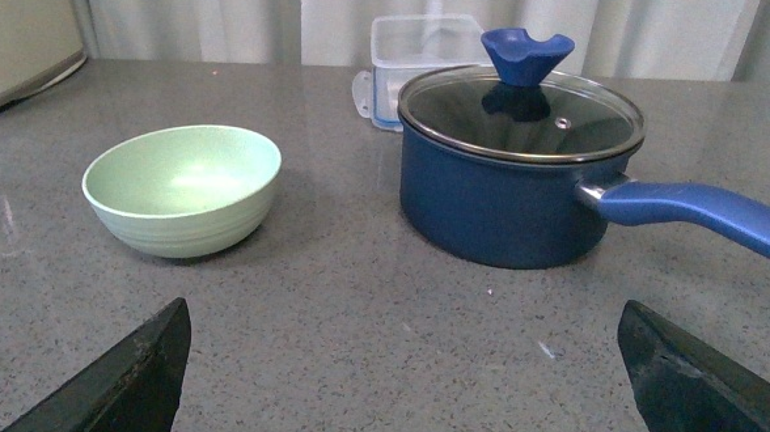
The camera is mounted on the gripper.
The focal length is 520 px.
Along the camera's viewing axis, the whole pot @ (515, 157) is 0.30 m out.
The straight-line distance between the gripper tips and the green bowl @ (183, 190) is 0.35 m.
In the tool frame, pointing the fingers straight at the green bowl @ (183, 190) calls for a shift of 0.14 m left and 0.14 m down.
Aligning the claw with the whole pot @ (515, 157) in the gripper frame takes 0.09 m right and 0.06 m down.
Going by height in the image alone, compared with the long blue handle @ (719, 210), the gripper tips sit lower.
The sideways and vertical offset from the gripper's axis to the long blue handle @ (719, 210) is 0.17 m right and 0.06 m down.
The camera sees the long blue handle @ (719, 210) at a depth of 0.25 m.
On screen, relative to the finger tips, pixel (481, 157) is higher.
